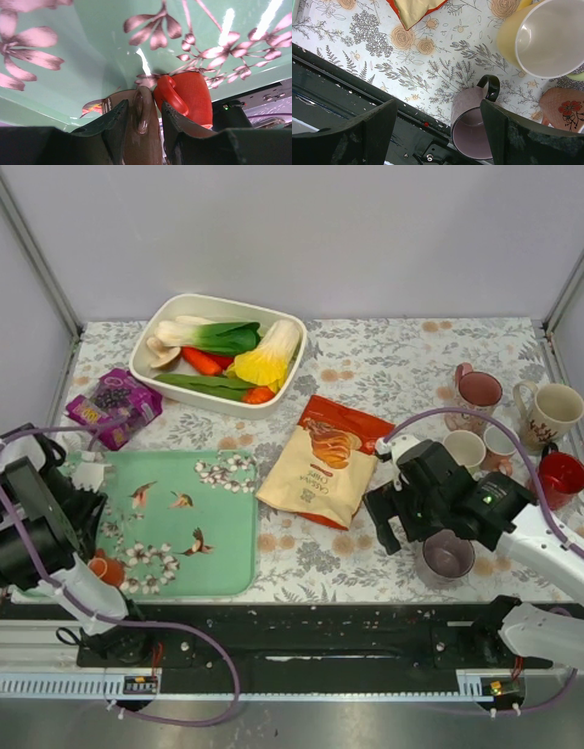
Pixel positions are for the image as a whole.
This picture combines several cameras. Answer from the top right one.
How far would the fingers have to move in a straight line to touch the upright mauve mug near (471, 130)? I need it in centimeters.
15.7 cm.
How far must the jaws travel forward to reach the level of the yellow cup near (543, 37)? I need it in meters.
0.107 m.
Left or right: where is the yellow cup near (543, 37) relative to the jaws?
Right.
